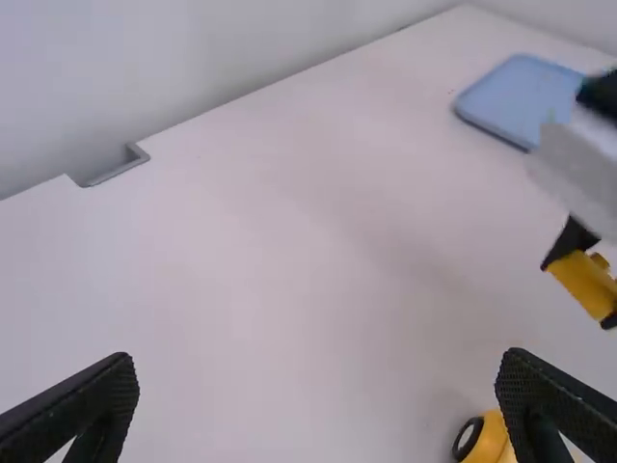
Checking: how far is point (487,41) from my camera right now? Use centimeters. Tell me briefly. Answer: The z-distance from the camera to point (487,41) is 66 cm.
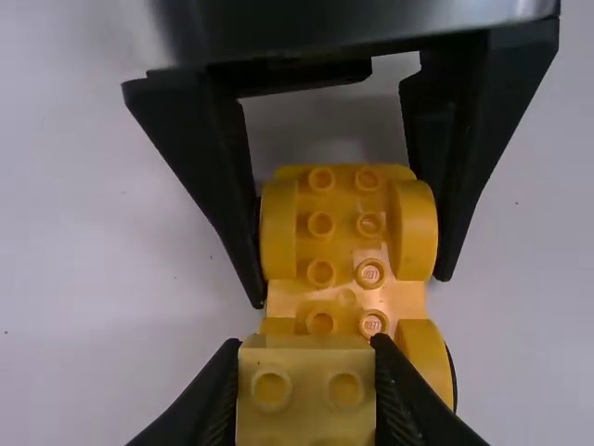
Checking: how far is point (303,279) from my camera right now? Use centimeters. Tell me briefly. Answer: The z-distance from the camera to point (303,279) is 11 cm.
